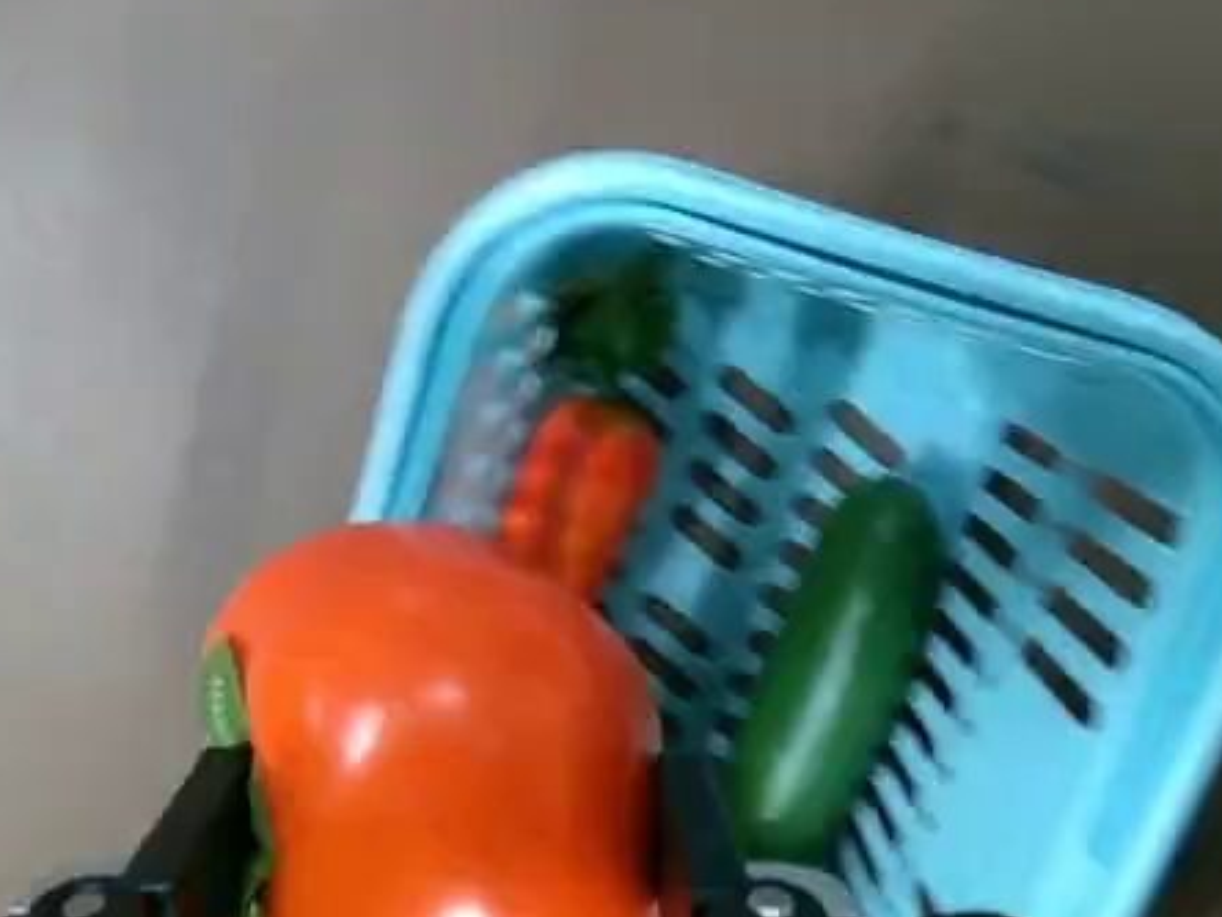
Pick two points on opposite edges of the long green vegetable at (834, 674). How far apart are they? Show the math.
Physical size ~ 4.6 cm
Endpoints: (772, 650), (906, 702)
Apparent size = sqrt((906 - 772)**2 + (702 - 650)**2) = 144 px
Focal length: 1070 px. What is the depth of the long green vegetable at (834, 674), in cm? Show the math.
Depth = focal length * physical size / apparent size = 1070 * 4.6 / 144 = 34.2 cm
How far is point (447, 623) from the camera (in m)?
0.15
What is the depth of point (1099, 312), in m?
0.22
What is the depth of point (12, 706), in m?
0.45
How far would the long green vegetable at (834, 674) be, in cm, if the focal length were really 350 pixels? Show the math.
Depth = focal length * physical size / apparent size = 350 * 4.6 / 144 = 11.2 cm
